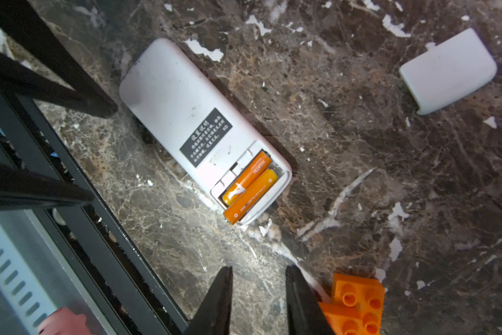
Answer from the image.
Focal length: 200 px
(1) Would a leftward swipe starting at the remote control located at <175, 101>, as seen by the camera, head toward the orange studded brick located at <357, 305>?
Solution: no
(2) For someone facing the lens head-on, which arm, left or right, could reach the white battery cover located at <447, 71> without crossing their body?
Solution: left
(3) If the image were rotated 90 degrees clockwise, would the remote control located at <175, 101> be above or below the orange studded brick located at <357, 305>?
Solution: above
